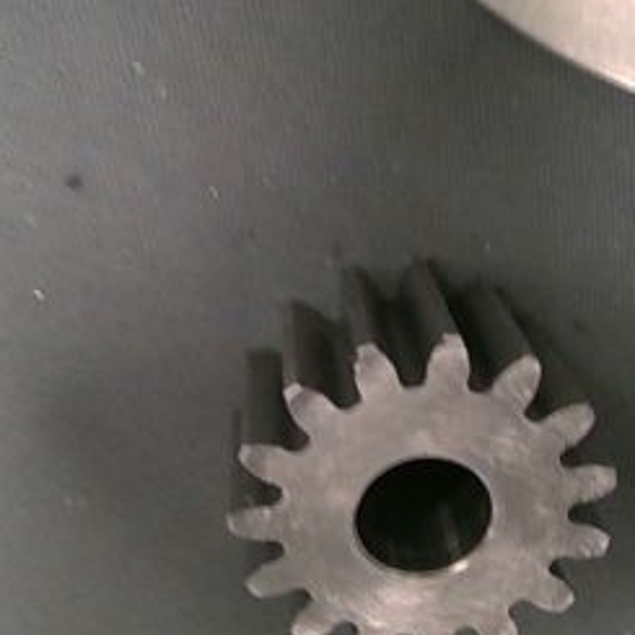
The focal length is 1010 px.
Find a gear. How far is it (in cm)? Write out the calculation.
Pixel: (405, 428)
Opposite edges: (241, 446), (608, 494)
Apparent size = sqrt((608 - 241)^2 + (494 - 446)^2) = 370 px
True size ≈ 3.9 cm
Depth = focal length * true size / apparent size = 1010 * 3.9 / 370 = 10.6 cm
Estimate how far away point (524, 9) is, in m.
0.104
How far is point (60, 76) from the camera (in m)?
0.112
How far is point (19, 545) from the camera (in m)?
0.134
